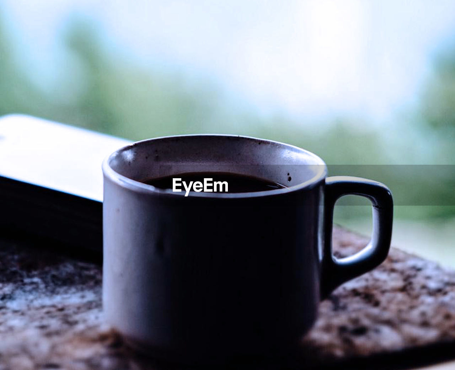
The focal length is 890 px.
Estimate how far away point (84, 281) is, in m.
0.406
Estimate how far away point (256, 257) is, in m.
0.309
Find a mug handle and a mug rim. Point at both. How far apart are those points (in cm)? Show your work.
Mug handle: at (378, 236), depth ≈ 35.3 cm
Mug rim: at (212, 195), depth ≈ 30.2 cm
Gap across the image ≈ 6.7 cm
Depth gap = 35.3 - 30.2 = 5.1 cm
Total distance = √(gap across the image² + depth gap²) = √(6.7² + 5.1²) = 8.4 cm
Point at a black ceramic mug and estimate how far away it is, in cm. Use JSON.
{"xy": [225, 246], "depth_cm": 30.6}
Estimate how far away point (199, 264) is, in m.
0.308
